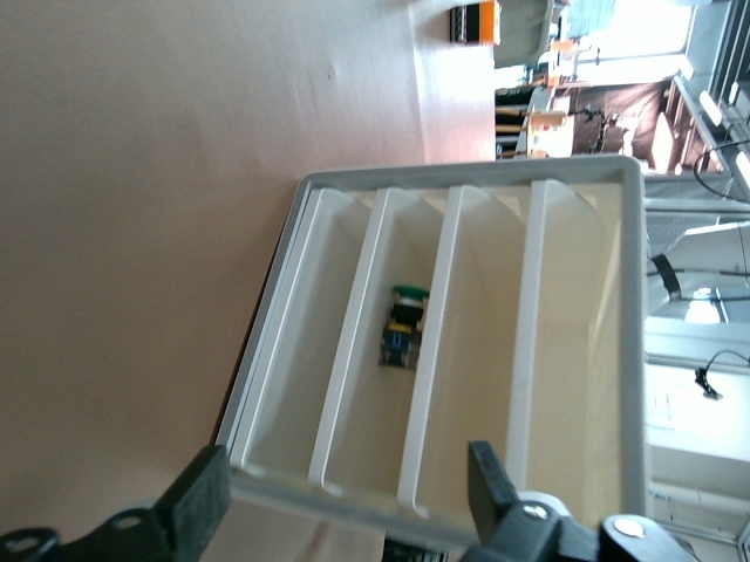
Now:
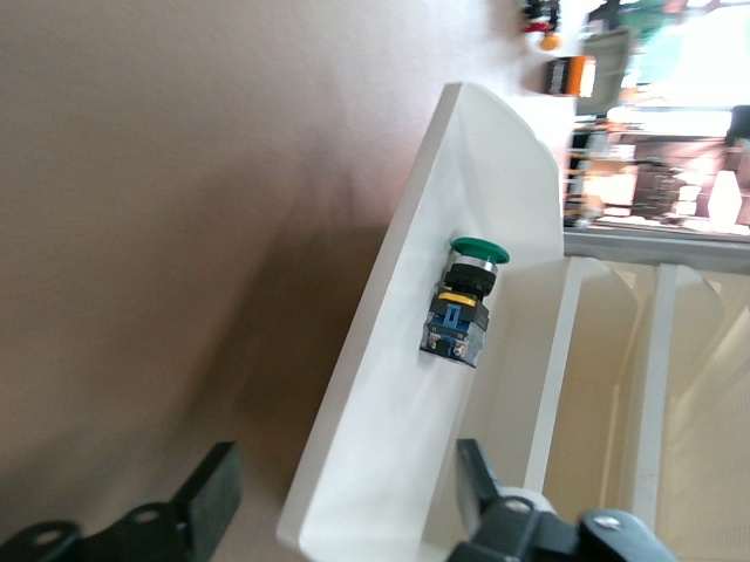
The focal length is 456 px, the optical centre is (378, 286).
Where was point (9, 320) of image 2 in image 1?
out of view
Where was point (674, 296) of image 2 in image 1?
[545, 213]
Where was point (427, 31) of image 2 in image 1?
out of view
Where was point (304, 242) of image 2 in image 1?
[138, 193]
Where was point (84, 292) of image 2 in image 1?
out of view
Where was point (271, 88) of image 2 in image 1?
[46, 16]
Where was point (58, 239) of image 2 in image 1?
out of view
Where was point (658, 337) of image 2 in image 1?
[530, 255]
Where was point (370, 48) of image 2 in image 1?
out of view
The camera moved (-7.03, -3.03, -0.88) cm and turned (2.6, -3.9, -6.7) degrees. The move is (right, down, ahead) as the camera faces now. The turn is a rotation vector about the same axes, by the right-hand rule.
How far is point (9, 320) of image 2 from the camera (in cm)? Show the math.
In image 1: out of view, so can't triangulate
Depth ≈ 15.0 cm
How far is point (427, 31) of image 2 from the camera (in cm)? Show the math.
In image 1: out of view, so can't triangulate
Depth ≈ 39.6 cm
